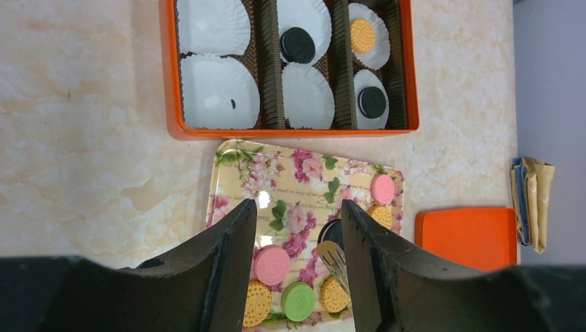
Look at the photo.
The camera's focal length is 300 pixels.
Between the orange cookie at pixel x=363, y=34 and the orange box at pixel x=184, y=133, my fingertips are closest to the orange box.
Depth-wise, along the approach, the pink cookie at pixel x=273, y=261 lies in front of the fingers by 0.059 meters.
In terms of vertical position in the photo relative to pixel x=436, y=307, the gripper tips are further up.
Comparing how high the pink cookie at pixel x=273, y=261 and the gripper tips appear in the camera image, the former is lower.
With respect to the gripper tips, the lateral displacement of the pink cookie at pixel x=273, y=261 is 0.028 meters to the left.
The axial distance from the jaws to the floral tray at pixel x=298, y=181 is 0.147 meters.
